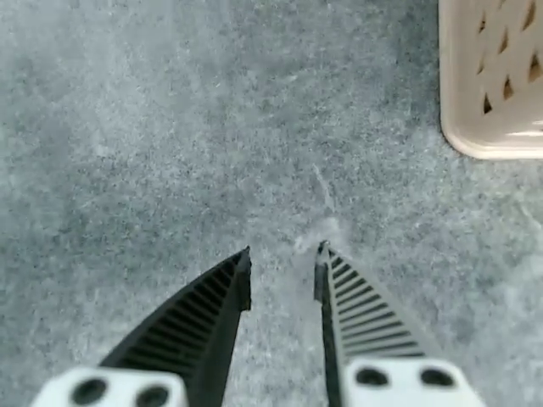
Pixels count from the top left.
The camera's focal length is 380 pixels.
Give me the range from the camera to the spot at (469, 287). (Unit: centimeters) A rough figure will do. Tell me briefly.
Its depth is about 16 centimeters.

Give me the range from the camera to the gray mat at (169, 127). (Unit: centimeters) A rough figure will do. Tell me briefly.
Its depth is about 18 centimeters.

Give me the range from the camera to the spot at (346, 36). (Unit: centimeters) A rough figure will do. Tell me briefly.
Its depth is about 18 centimeters.

